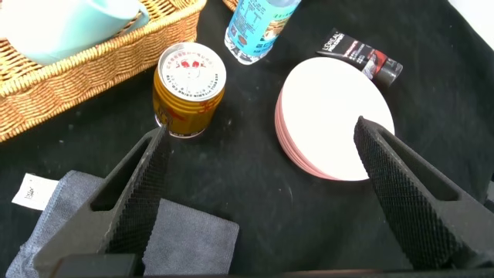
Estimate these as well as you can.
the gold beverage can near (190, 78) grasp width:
0.062 m
